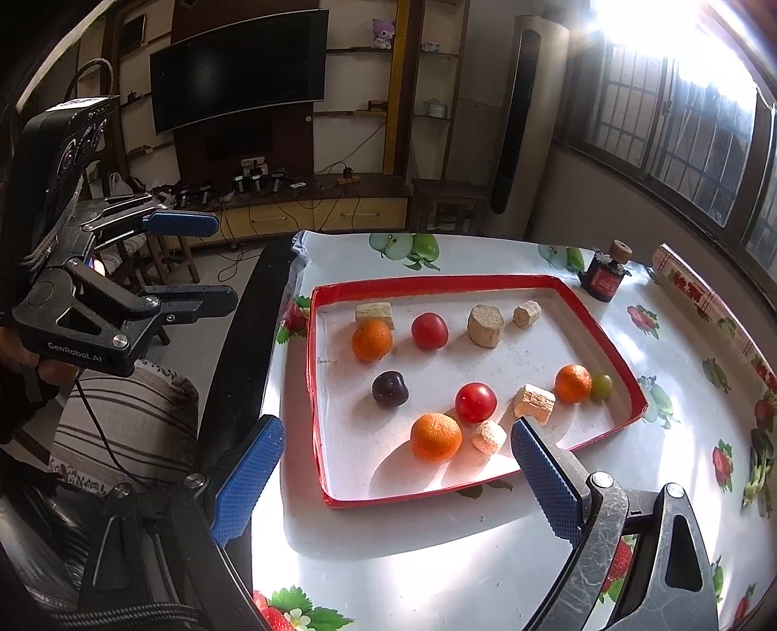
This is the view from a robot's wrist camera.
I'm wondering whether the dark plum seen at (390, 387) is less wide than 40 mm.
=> Yes.
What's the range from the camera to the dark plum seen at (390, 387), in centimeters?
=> 21.8 cm.
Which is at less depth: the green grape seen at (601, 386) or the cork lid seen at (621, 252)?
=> The green grape.
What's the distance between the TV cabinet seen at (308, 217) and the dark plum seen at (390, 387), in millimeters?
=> 1702 mm.
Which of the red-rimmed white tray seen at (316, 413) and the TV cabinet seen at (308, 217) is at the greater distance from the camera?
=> The TV cabinet.
